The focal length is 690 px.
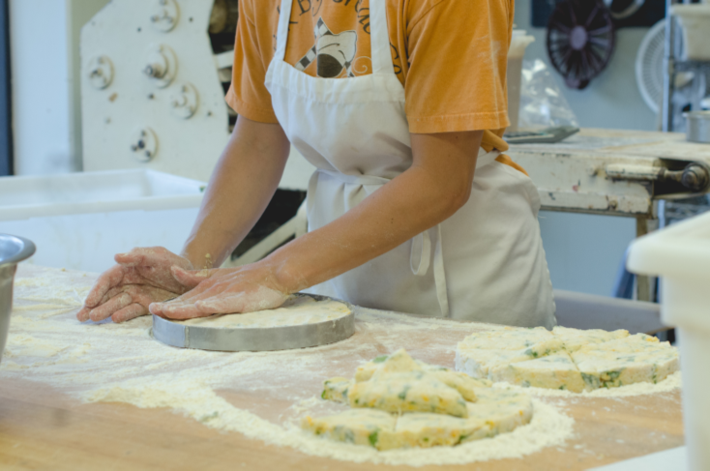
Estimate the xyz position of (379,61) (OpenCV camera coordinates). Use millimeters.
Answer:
(44, -312, 1229)

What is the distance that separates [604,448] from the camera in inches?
27.8

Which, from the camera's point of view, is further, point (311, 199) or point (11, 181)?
point (11, 181)

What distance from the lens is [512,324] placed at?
140 cm

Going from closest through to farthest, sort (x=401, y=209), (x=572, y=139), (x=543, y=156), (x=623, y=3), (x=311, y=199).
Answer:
1. (x=401, y=209)
2. (x=311, y=199)
3. (x=543, y=156)
4. (x=572, y=139)
5. (x=623, y=3)

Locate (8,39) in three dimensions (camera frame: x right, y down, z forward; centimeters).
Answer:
(-163, -93, 323)

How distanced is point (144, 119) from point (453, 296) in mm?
2006

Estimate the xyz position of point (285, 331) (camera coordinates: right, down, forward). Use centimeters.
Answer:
(-10, 14, 103)

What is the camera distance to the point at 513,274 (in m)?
1.41

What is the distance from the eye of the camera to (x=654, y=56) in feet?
16.0

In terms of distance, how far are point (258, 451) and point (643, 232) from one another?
2.27m

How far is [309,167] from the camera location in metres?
2.63

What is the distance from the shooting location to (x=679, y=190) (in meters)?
2.12

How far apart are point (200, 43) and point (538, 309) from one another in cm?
186

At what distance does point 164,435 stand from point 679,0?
3.69 metres

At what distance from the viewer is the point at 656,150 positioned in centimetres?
230

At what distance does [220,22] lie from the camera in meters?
2.69

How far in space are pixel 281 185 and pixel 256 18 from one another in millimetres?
1294

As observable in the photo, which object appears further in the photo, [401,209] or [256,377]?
[401,209]

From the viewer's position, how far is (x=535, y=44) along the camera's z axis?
5496 mm

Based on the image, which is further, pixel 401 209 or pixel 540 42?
pixel 540 42

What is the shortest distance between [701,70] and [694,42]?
402mm

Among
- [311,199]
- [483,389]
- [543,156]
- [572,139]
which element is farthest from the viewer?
[572,139]
